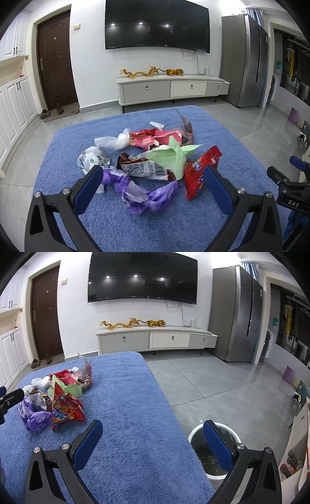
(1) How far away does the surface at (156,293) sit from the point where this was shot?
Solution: About 4.0 feet
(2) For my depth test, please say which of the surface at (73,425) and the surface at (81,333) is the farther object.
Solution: The surface at (81,333)
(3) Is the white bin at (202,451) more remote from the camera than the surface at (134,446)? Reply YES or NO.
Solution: YES
